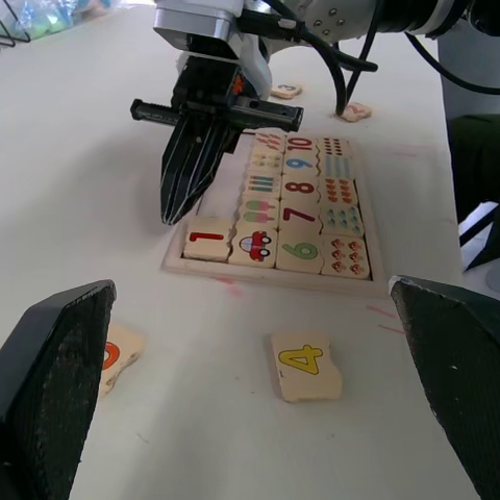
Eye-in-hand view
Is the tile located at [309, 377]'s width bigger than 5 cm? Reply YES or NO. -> NO
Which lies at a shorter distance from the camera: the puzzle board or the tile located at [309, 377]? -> tile
